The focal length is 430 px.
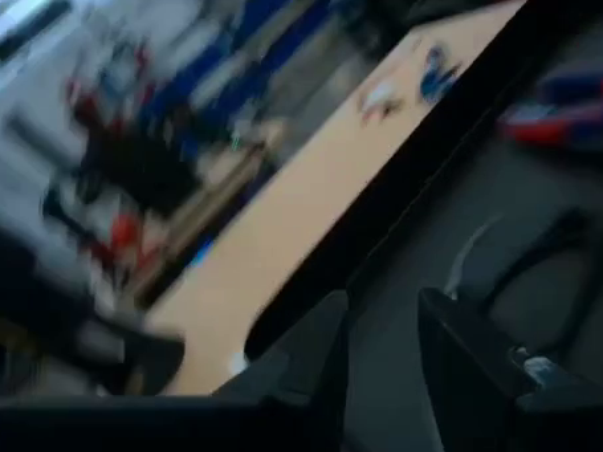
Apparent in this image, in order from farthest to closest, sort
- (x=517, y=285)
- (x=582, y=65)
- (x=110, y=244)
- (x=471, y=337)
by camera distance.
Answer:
(x=110, y=244), (x=582, y=65), (x=517, y=285), (x=471, y=337)

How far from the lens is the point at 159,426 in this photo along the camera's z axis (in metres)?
0.037

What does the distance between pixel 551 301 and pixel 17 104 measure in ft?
15.732

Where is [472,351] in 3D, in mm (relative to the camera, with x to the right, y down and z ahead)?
(30, 22, 71)

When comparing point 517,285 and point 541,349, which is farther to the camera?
point 517,285

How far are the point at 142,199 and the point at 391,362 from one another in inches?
81.55

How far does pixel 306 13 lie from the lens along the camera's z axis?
429.9cm

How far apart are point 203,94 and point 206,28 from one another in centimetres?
69.5

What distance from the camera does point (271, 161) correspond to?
2171 millimetres

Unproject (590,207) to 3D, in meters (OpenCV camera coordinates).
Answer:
(0.147, -0.010, 0.203)

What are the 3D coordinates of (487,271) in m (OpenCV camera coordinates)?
(0.101, 0.025, 0.223)

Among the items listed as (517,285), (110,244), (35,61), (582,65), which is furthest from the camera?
(35,61)

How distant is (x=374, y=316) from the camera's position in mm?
260

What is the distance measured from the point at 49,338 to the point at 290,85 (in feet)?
12.123

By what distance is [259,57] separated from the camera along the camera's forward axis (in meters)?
4.282

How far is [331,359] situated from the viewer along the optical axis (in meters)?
0.072

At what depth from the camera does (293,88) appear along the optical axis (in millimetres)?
4300

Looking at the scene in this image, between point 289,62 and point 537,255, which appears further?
point 289,62

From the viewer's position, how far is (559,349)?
0.166m

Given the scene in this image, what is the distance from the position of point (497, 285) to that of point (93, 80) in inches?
184.33

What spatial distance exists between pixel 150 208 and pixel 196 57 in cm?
271.5

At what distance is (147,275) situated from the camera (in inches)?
78.55

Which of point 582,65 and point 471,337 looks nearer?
point 471,337
